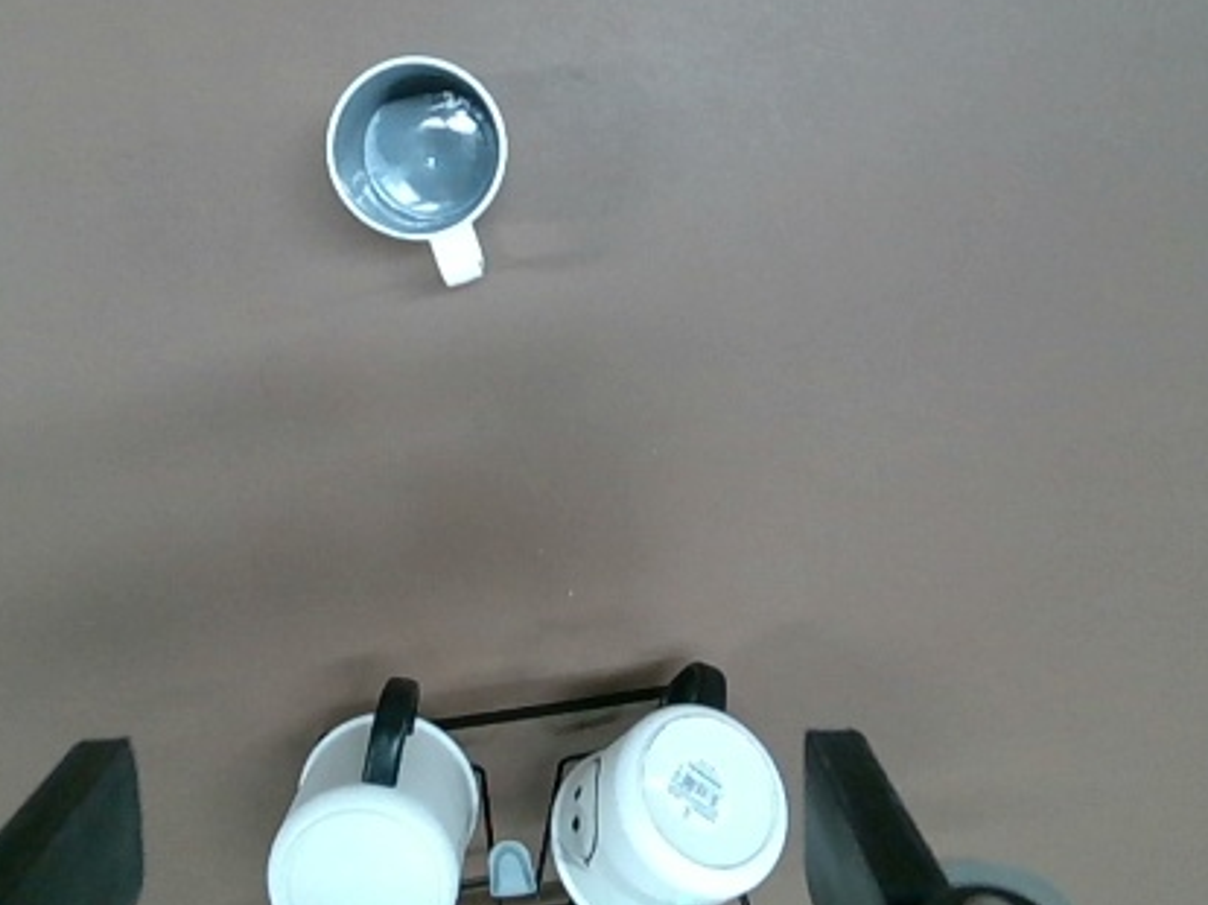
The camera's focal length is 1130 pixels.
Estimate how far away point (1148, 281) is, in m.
0.62
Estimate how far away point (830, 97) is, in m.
0.61
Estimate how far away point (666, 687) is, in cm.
65.4
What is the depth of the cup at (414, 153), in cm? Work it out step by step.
Real size ≈ 8.7 cm
Edge pixels: (397, 238), (435, 58)
Size in the image = √((435 - 397)² + (238 - 58)²) = 184 px
Depth = focal length · real size / size in the image = 1130 · 8.7 / 184 = 53.4 cm
